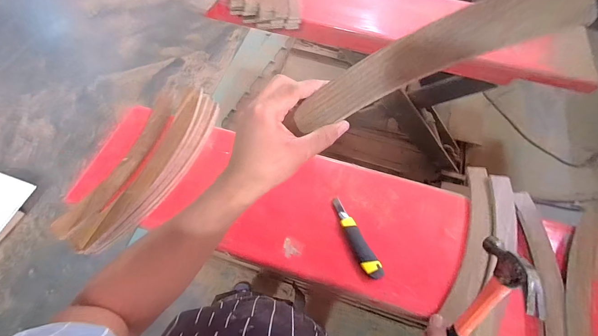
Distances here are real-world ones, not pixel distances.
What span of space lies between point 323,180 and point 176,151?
35.9 centimetres

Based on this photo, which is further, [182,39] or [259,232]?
[182,39]

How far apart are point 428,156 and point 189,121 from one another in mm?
1401

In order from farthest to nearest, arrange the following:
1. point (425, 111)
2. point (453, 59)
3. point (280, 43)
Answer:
point (280, 43)
point (425, 111)
point (453, 59)

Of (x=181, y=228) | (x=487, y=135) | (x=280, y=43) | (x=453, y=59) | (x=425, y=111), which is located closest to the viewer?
(x=453, y=59)

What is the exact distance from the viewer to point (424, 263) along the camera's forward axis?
593 millimetres

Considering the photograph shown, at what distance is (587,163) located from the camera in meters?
1.672

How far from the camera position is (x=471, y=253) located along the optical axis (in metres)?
0.596

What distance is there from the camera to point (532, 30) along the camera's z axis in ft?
0.733

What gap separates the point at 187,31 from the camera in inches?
92.31

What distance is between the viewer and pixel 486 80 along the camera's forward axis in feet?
3.393

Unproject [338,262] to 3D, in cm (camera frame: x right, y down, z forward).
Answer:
(8.9, 21.2, 60.4)

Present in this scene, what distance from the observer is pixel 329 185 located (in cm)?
67.7

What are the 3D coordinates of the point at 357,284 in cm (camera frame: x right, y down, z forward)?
(12.6, 25.1, 58.4)

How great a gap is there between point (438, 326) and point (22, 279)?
2.032 metres

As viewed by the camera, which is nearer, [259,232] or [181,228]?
[181,228]

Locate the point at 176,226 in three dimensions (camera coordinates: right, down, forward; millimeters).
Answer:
(-141, 67, 312)

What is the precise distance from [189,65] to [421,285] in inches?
87.01

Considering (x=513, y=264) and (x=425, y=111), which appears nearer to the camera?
(x=513, y=264)

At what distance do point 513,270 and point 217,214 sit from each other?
35.2cm

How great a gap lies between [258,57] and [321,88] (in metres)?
2.064

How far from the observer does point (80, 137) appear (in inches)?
73.97

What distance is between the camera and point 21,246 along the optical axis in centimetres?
151.4
